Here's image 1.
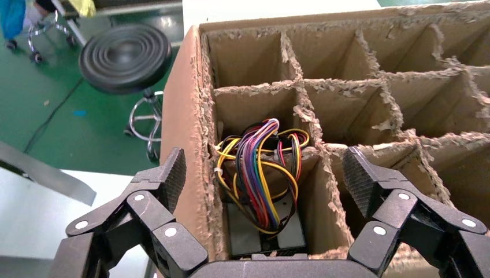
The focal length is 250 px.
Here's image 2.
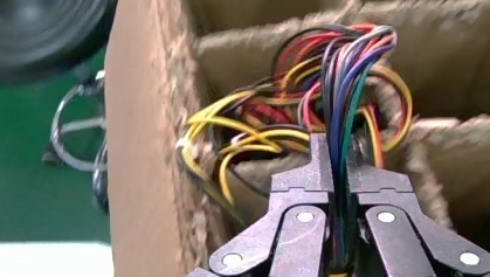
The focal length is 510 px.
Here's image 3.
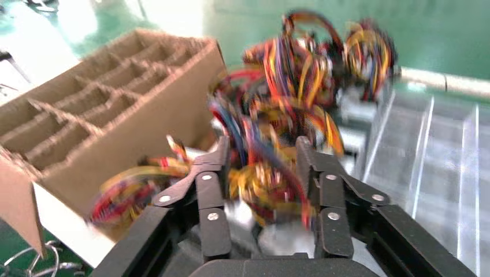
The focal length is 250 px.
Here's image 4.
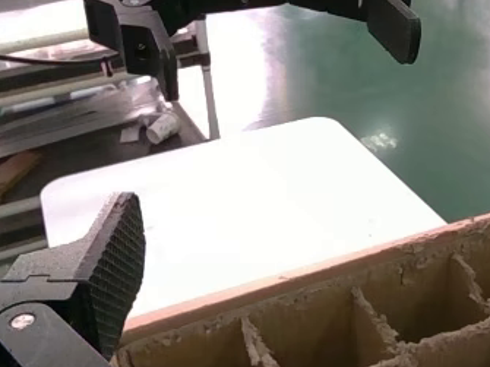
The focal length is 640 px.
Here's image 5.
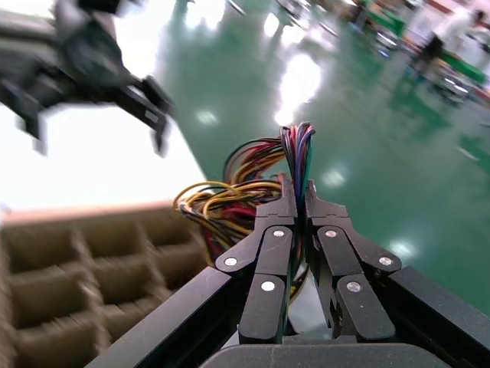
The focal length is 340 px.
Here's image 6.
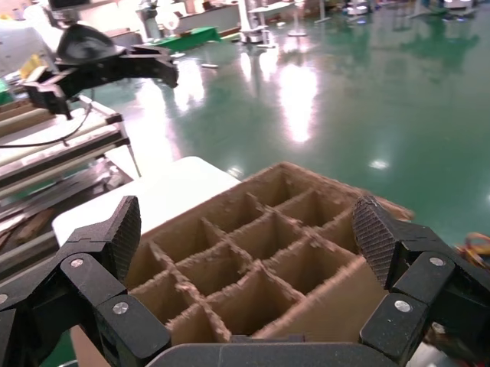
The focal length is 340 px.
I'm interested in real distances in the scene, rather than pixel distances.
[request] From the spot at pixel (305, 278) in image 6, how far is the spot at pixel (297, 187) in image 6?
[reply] 7.2 in
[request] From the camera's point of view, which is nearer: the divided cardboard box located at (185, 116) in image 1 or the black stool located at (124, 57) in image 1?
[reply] The divided cardboard box
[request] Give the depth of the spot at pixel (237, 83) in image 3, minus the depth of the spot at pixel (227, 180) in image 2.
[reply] 8.4 in
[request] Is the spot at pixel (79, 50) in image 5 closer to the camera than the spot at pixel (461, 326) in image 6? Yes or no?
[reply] No
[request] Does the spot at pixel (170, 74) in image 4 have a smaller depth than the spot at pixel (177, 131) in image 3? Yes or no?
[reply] Yes
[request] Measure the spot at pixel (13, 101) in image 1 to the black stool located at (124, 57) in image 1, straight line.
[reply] 45.5 in
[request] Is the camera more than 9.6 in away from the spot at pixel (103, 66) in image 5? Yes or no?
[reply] Yes
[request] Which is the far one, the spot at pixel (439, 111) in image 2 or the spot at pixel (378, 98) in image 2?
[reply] The spot at pixel (439, 111) in image 2
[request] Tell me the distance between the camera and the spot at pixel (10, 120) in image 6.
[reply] 66.5 in
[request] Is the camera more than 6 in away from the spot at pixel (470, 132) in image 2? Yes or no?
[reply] Yes
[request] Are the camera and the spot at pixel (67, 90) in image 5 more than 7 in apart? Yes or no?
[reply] Yes
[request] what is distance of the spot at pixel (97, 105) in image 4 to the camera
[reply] 82.1 in
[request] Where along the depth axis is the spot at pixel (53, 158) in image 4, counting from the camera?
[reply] 73.0 in
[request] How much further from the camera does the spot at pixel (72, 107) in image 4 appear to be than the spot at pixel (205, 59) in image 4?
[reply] 19.4 in
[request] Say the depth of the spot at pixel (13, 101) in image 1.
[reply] 59.7 in
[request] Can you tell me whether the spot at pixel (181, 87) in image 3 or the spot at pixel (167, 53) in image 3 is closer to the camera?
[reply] The spot at pixel (181, 87) in image 3
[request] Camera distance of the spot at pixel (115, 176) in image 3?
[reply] 15.1 in
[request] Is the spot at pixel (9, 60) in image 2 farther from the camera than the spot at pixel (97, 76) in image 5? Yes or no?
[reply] Yes
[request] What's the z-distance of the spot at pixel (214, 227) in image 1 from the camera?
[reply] 7.0 in
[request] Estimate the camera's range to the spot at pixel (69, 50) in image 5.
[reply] 13.3 in
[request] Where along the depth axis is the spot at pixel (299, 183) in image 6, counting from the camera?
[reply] 24.1 in
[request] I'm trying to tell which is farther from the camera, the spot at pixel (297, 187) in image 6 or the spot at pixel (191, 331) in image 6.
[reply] The spot at pixel (297, 187) in image 6
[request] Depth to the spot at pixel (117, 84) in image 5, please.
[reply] 14.0 in
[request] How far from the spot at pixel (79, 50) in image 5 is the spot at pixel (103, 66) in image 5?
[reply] 0.9 in
